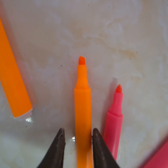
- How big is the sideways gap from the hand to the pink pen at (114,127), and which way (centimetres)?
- 3.5 centimetres to the right.
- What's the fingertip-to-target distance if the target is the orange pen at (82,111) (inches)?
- About 1.0 inches.
